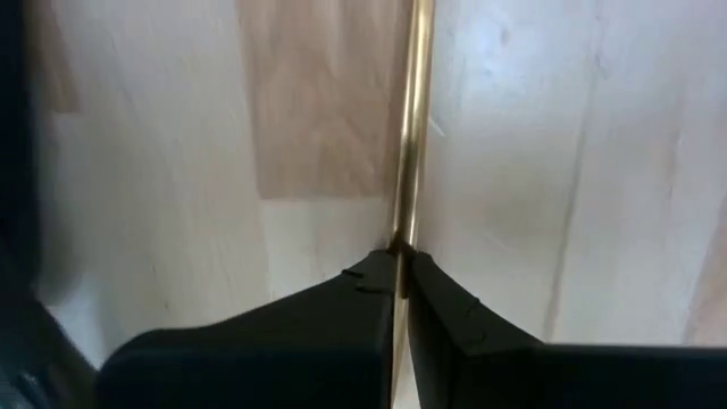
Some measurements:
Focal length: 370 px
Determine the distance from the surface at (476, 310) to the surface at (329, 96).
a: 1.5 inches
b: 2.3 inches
b: 2.3 inches
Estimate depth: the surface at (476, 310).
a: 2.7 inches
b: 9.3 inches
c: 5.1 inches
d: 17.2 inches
a: 2.7 inches
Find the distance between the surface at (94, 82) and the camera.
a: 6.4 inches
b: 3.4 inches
b: 3.4 inches
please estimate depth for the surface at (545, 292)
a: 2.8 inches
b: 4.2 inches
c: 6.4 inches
b: 4.2 inches
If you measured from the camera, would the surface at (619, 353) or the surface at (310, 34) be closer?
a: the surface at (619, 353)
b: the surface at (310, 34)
a: the surface at (619, 353)
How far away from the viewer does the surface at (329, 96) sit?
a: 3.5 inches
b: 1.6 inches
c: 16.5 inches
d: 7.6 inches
a: 3.5 inches
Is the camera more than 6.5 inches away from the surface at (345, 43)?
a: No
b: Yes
a: No
